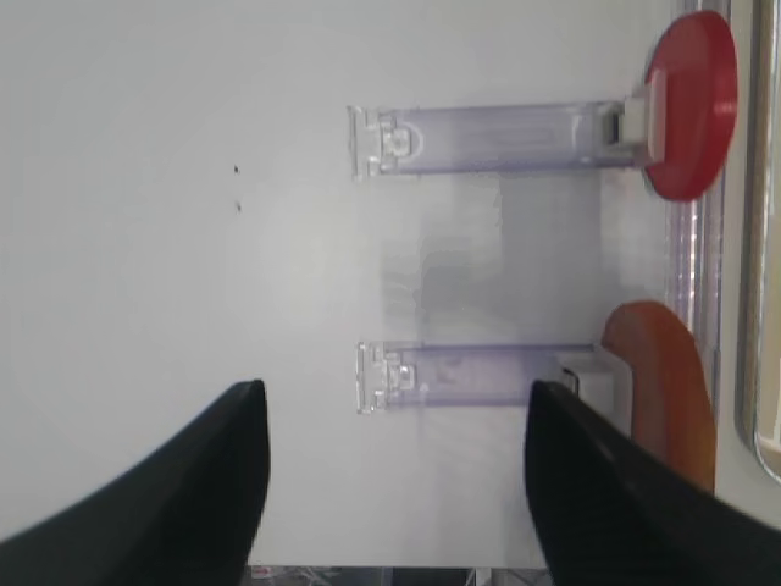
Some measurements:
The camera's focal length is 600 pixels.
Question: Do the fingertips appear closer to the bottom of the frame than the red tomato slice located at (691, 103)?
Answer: yes

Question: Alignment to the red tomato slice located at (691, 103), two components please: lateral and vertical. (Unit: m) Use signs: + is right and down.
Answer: 0.125, -0.042

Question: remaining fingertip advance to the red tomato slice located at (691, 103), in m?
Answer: 0.154

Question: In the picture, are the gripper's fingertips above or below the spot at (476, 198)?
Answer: below

